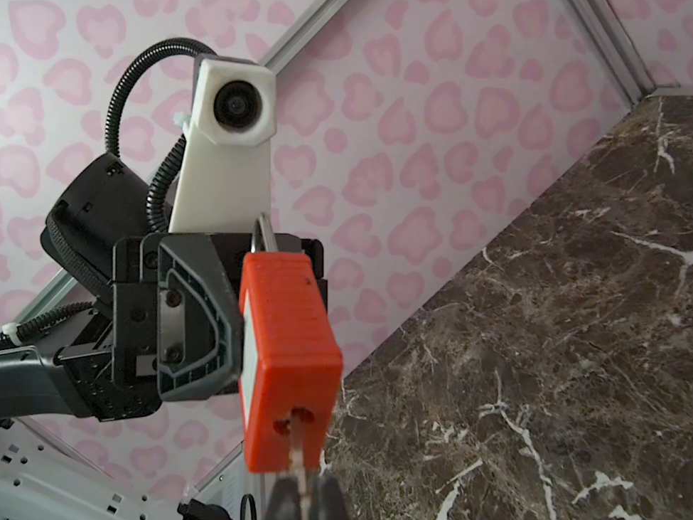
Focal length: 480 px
(1) Is the camera more than 53 cm away from the surface at (157, 430)?
[1] No
[2] Yes
Solution: [2]
(2) Roughly how much farther back than the surface at (101, 417) is the surface at (219, 450)?
[1] 49 cm
[2] 32 cm
Solution: [1]
(3) For my depth test, please say which of the surface at (316, 365) and the surface at (584, 402) is the farther object.
[1] the surface at (584, 402)
[2] the surface at (316, 365)
Solution: [1]
